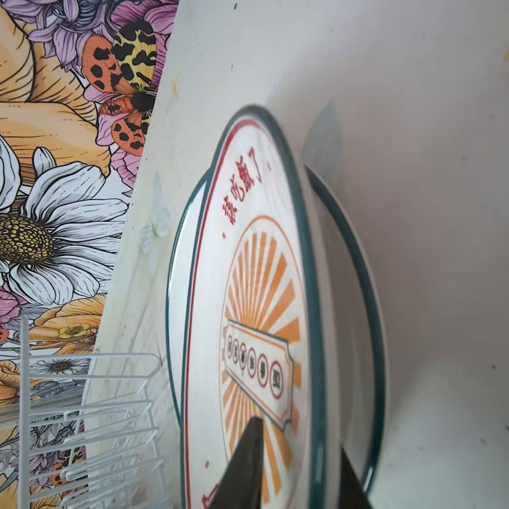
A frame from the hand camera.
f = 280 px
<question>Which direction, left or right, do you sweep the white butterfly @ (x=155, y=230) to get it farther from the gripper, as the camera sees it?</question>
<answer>left</answer>
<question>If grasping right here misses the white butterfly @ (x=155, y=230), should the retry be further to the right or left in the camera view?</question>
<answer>left</answer>
